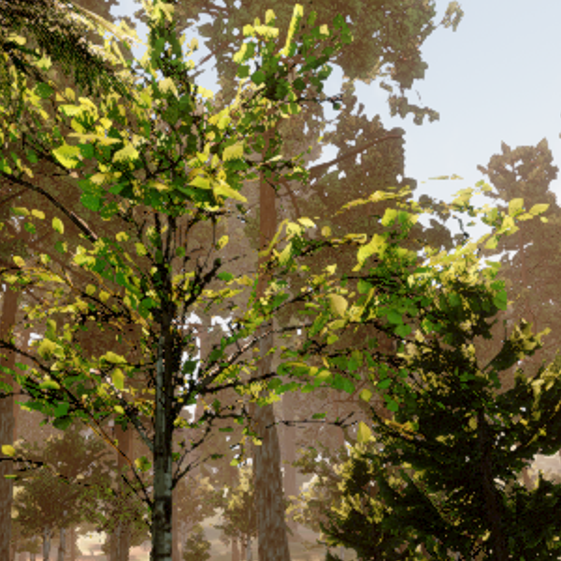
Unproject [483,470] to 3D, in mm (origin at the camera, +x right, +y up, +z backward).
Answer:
(3668, -3438, -10225)

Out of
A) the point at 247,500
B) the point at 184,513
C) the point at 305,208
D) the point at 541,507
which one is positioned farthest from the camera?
the point at 184,513

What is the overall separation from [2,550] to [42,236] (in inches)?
637

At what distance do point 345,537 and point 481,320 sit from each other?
7.49m

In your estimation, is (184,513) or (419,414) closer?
(419,414)

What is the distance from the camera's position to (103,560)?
224 feet

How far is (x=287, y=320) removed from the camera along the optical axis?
1530 inches

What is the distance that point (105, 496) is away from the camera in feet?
90.8

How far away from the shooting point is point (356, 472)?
15502 millimetres

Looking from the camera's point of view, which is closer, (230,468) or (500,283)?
(500,283)

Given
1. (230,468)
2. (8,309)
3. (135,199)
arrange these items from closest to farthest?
(135,199), (8,309), (230,468)

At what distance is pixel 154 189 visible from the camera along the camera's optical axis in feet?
20.7

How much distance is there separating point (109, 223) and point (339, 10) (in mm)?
15474

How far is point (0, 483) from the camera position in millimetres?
26891

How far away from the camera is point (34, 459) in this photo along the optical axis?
33.3 m

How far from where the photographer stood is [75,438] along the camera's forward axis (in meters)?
36.0

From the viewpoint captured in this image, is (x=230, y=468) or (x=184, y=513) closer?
(x=184, y=513)

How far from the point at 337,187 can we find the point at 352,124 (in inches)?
196

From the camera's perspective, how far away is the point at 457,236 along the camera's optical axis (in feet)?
125

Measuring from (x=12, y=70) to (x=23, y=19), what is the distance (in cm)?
682

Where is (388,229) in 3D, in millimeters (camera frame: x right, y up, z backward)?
(5682, 2367, -32404)

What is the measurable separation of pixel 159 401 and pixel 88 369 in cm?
348

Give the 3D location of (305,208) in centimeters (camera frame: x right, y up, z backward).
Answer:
(177, 437, -4195)
